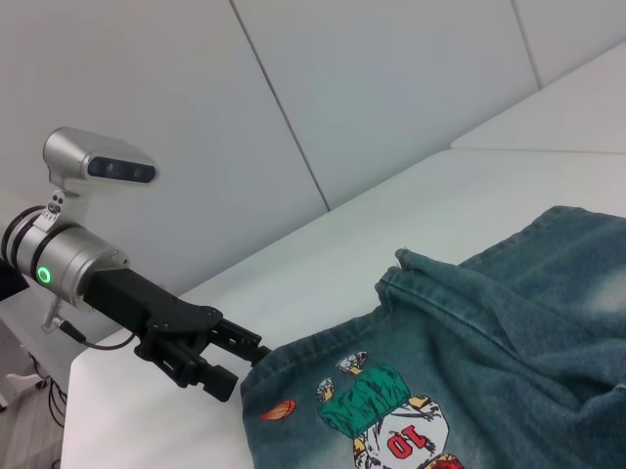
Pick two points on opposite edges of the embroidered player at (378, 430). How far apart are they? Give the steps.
Real size ≈ 5.6 cm
Endpoints: (353, 449), (426, 396)
Size in the image = √((426 − 353)² + (449 − 396)²) = 90 px
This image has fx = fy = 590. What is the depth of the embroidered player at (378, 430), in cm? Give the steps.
Distance = focal length × real size / size in the image = 590 × 5.6 / 90 = 36.7 cm
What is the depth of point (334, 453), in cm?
37.1
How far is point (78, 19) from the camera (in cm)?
70.7
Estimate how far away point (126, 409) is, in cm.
56.1
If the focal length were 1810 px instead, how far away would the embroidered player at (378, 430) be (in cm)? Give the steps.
Distance = focal length × real size / size in the image = 1810 × 5.6 / 90 = 112.6 cm
